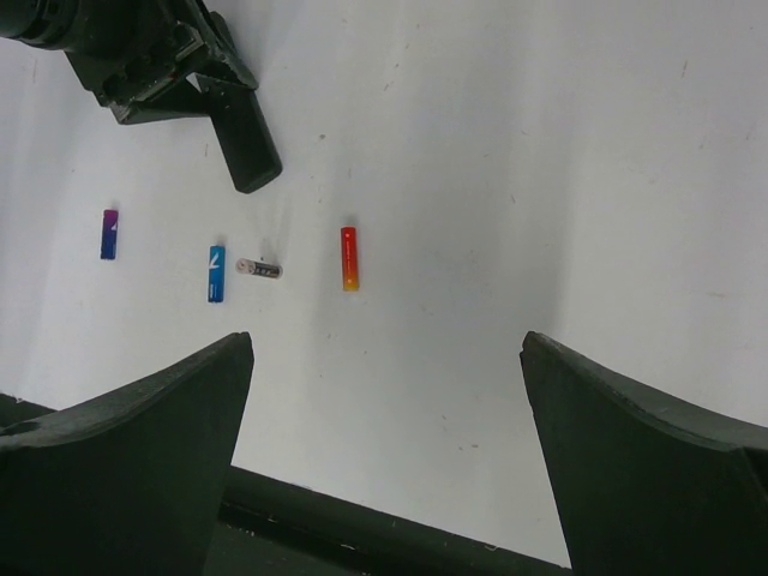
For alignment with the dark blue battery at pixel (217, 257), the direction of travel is left.
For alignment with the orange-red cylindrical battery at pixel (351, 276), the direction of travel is left.
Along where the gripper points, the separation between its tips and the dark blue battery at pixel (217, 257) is 16.2 cm.
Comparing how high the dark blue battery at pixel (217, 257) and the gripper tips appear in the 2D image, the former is higher.
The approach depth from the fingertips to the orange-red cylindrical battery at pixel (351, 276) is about 12.5 cm.
